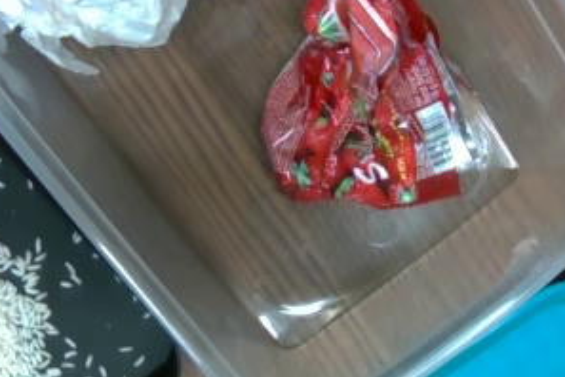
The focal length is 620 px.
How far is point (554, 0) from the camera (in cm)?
22.1
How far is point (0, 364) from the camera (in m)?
0.30
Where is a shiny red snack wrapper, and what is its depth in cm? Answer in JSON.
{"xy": [364, 128], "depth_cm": 28.7}
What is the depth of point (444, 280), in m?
0.33
